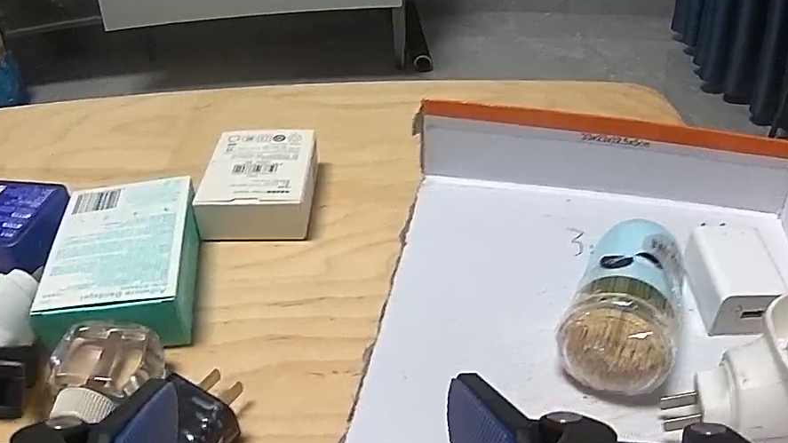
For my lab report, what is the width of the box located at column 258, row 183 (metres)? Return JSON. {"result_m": 0.063}
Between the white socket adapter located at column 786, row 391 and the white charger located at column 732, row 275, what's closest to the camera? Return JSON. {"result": "white socket adapter"}
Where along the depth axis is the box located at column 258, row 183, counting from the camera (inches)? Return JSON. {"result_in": 14.1}
